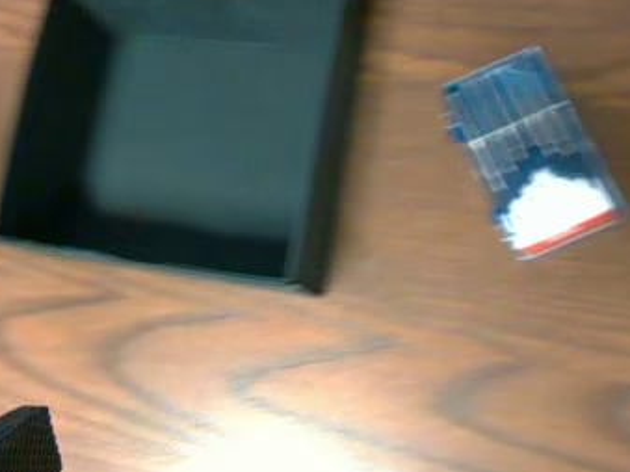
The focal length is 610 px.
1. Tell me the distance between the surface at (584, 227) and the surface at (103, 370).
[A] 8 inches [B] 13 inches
[B] 13 inches
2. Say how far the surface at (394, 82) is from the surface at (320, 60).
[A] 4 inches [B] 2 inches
[B] 2 inches
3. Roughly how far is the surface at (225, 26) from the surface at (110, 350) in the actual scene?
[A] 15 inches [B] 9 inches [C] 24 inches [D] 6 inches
[B] 9 inches
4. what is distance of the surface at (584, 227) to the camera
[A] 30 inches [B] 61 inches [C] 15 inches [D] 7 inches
[C] 15 inches
